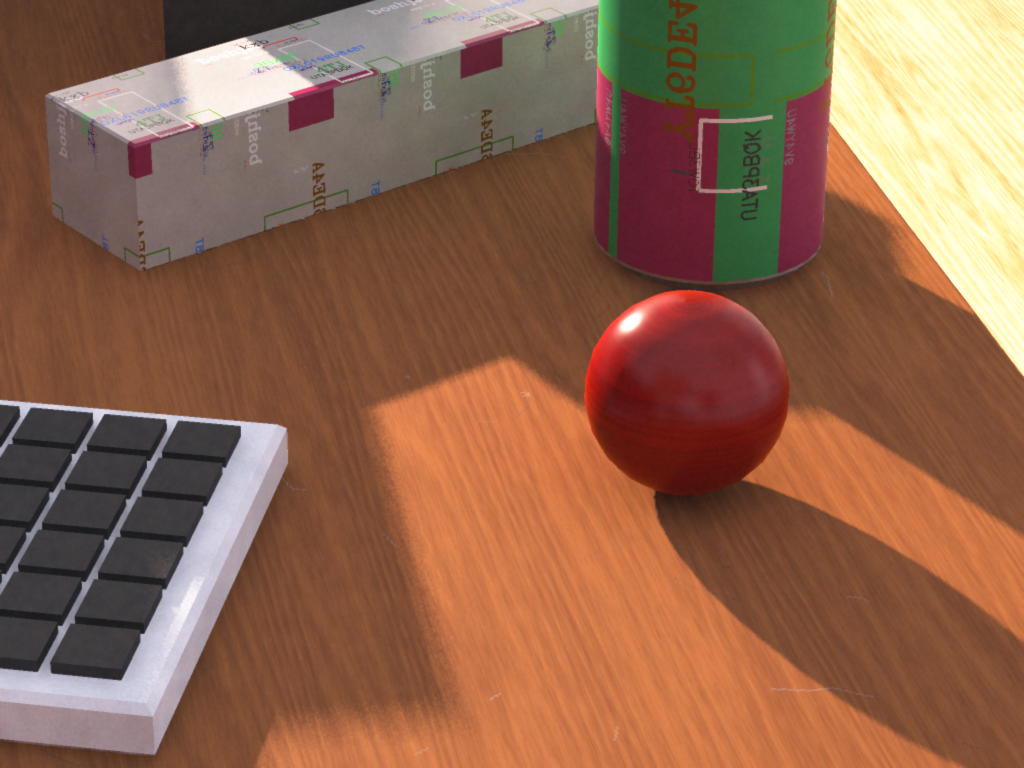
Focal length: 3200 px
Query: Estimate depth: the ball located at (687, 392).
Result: 77.0 centimeters
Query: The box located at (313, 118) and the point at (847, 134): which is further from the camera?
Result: the point at (847, 134)
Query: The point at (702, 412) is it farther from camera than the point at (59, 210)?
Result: nope
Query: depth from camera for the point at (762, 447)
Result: 78.3 centimeters
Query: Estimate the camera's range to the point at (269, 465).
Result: 78.8 centimeters
